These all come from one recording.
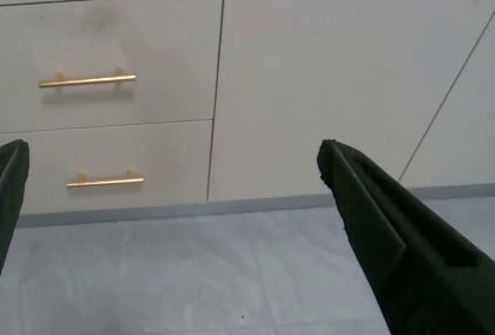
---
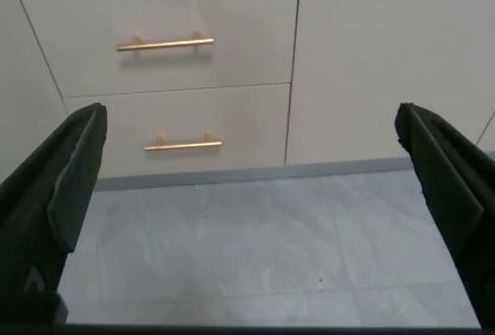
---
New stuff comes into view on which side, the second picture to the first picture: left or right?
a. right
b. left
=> a
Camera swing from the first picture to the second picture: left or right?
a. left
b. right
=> a
